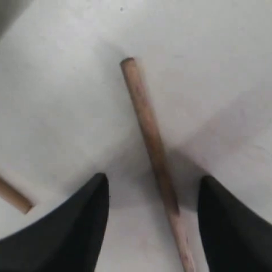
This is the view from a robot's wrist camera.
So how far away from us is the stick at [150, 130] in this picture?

About 10.7cm

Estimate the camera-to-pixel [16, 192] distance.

About 12.4cm

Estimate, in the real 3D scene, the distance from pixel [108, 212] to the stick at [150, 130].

About 3.8cm

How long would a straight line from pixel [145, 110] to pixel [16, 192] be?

About 6.7cm

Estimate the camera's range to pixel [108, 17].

About 9.6cm

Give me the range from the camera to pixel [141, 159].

About 11.3cm

